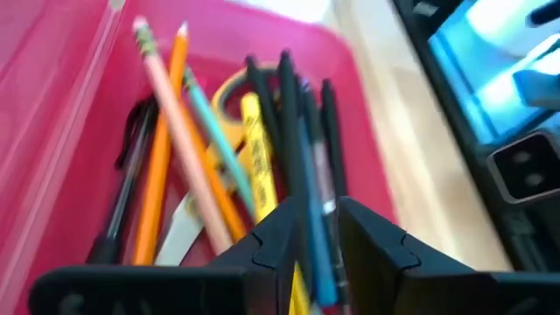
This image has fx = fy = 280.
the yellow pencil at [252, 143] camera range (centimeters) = 14.5
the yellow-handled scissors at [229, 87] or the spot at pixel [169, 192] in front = spot at pixel [169, 192]
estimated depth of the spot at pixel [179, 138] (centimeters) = 13.3
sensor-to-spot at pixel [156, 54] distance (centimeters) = 14.5
